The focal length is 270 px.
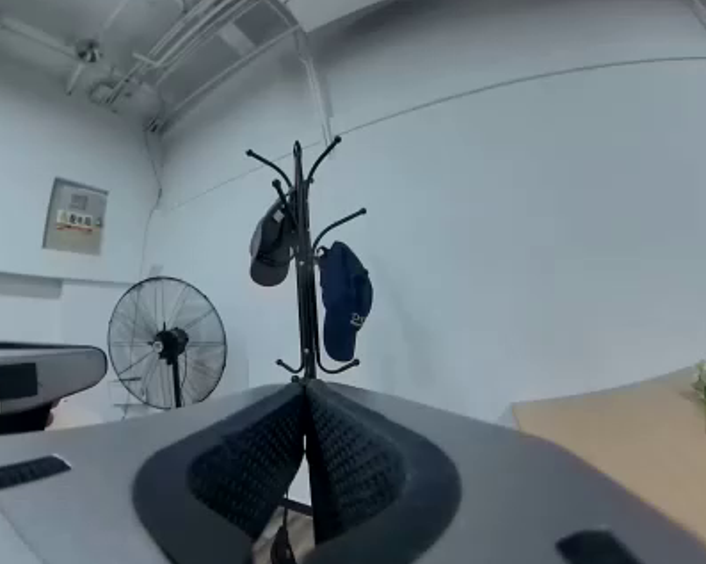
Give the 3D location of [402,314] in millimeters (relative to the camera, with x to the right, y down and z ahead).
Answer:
(236, 152, 1292)

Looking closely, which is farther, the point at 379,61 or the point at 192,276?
the point at 192,276

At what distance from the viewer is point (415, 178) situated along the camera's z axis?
4.312ft

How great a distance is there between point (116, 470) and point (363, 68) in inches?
79.97

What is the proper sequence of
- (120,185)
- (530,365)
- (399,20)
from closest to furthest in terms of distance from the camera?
(530,365)
(399,20)
(120,185)

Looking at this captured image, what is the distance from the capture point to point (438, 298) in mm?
1243

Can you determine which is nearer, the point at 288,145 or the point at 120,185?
the point at 288,145

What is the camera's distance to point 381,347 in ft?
4.300

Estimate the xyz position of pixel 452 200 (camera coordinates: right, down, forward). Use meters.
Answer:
(0.488, -0.380, 1.247)

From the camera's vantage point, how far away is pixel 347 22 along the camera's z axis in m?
1.540

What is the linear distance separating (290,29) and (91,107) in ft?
6.856

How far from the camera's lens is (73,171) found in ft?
4.708

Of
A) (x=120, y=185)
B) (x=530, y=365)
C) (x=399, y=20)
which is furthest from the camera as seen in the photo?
(x=120, y=185)

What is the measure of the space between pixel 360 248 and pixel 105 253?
2.247 m

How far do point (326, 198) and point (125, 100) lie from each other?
241.5 centimetres

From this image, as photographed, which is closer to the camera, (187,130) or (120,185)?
(120,185)

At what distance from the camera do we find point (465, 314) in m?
1.199

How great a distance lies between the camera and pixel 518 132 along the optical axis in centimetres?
114.0

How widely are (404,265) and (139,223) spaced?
8.132 feet

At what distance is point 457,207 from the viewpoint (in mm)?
1237

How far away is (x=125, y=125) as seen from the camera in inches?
72.52

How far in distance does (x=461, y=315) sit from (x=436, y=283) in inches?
7.10

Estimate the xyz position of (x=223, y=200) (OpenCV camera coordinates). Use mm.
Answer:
(-975, -613, 1806)
